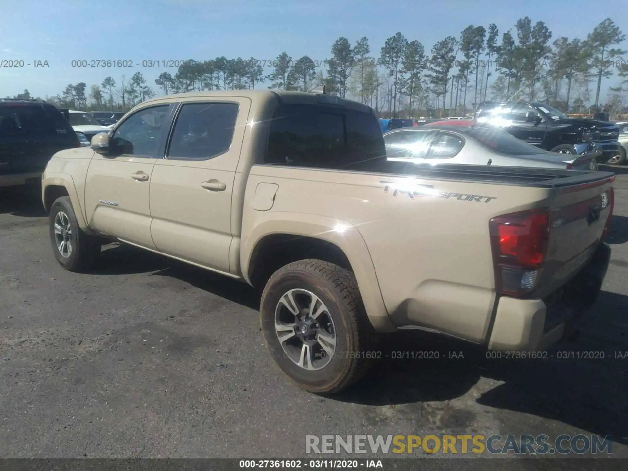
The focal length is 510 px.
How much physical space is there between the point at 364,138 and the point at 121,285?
2885mm

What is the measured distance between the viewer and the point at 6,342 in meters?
3.97

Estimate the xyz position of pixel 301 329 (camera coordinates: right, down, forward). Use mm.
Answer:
(-82, 613, 3314)

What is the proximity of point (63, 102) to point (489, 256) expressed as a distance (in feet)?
126

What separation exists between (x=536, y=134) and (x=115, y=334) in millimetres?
13927

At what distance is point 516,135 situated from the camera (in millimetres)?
15266

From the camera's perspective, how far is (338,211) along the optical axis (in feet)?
9.89

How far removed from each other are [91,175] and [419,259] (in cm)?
379

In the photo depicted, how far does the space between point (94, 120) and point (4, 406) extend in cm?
1529

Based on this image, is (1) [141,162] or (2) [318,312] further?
(1) [141,162]

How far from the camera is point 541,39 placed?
3609 centimetres

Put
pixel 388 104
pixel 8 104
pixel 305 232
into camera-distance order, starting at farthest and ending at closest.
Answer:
pixel 388 104, pixel 8 104, pixel 305 232

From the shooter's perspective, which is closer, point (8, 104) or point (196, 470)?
point (196, 470)

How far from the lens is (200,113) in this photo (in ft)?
13.9

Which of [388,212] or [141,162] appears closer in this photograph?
[388,212]

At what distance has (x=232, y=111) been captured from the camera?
3.95 m

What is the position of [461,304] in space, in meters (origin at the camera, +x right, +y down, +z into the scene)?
(0.75, 0.35, 2.60)

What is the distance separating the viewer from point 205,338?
4070mm

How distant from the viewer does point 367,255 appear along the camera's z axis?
114 inches

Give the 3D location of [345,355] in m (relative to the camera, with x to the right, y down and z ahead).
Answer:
(0.19, 0.71, 3.03)

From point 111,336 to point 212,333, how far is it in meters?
0.80

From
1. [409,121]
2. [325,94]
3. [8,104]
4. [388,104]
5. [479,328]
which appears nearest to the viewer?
[479,328]

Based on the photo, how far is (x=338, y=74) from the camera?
1392 centimetres
